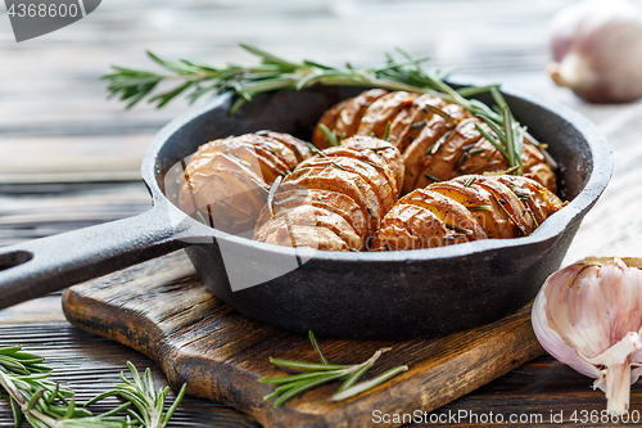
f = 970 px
I'd like the distance from the camera to the green herb garnish @ (319, 75). 430 mm
Which is more close to camera, the spot at (638, 167) or the spot at (161, 283)? the spot at (161, 283)
Check whether the distance from the camera to the hasselback potato @ (428, 138) exceeds 310 mm. True or false? true
What's the camera's distance to the spot at (276, 107)? 447 mm
Give me the range from the camera to the spot at (572, 121). 393 mm
